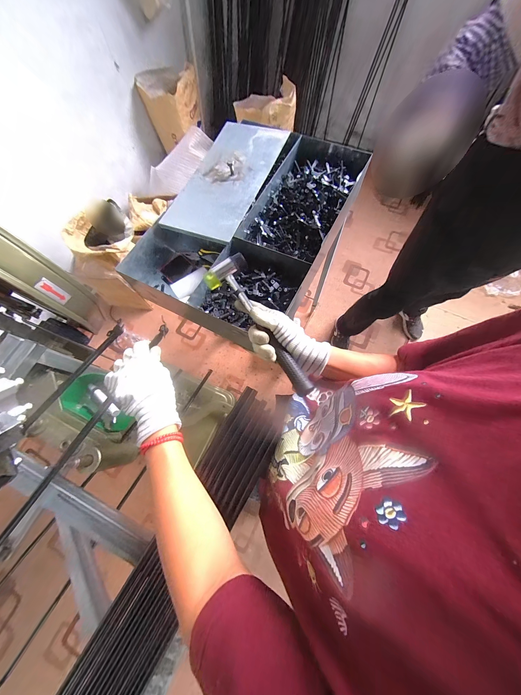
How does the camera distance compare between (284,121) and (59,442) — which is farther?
(284,121)

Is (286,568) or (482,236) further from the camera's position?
(482,236)

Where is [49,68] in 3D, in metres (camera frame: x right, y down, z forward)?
(-0.983, -1.302, 1.075)

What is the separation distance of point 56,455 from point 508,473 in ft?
1.816

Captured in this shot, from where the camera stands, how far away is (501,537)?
0.362 feet

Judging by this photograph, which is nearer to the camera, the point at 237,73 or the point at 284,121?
the point at 284,121

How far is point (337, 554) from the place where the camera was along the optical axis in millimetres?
157

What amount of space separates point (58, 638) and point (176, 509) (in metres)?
1.484

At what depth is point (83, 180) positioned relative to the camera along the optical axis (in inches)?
57.14

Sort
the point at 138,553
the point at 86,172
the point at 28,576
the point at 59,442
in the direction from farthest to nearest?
the point at 86,172 > the point at 28,576 > the point at 59,442 > the point at 138,553

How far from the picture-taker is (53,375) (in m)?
0.486

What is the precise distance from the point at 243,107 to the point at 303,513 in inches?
79.75

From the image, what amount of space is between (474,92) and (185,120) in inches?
65.51

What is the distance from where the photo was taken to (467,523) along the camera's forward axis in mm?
122

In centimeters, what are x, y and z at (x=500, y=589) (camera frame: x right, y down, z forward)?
(10.4, 10.5, 10.0)

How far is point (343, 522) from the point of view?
16.3 cm

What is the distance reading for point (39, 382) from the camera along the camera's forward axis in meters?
0.473

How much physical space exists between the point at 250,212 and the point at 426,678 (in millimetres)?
741

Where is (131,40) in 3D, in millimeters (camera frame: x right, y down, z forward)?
(-703, -1675, 1256)

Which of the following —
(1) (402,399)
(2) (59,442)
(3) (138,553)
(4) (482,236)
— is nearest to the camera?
(1) (402,399)

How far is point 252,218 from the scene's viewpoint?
61.0 cm

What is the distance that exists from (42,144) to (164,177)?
617 millimetres

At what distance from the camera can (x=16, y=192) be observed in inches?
52.70
